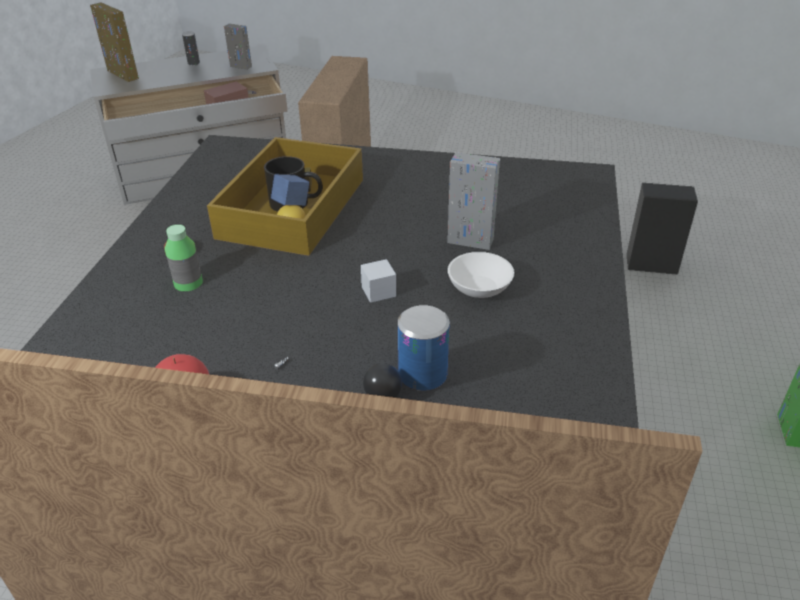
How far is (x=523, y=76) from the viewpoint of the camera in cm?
392.8

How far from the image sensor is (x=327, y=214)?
1.43m

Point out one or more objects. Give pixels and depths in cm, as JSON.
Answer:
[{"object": "can", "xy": [423, 347], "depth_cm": 103.3}, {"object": "bottle", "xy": [182, 259], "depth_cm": 125.1}]

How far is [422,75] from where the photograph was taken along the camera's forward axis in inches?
164.23

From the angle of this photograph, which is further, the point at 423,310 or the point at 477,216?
the point at 477,216

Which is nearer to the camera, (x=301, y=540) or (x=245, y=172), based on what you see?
(x=301, y=540)

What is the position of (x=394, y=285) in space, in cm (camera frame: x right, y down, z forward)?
(-0.9, -2.5, 125.6)

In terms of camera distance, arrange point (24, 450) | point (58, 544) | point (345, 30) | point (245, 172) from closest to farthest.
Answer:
point (24, 450) → point (58, 544) → point (245, 172) → point (345, 30)

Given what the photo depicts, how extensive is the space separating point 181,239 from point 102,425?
0.43 metres

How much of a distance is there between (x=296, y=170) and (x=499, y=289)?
533 millimetres

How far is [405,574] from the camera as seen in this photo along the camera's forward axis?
97.5 centimetres

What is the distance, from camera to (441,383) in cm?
109.3

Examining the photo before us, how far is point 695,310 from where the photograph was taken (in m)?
2.59

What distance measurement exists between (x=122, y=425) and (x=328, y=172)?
0.85 metres

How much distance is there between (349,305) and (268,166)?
0.40m

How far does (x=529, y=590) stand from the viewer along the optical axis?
94.5 cm

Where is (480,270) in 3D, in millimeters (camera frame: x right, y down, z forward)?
(144, -53, 1311)

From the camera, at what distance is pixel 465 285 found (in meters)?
1.29
